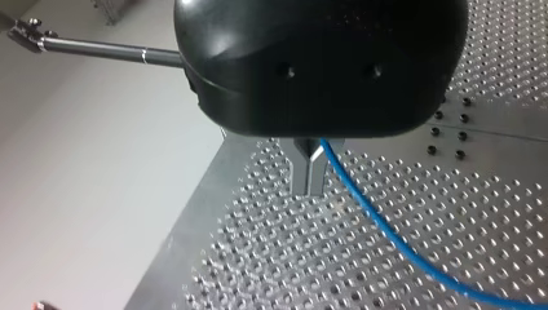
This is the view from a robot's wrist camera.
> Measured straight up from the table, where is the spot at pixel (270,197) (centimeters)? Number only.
0.0
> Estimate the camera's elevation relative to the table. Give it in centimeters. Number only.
36.5
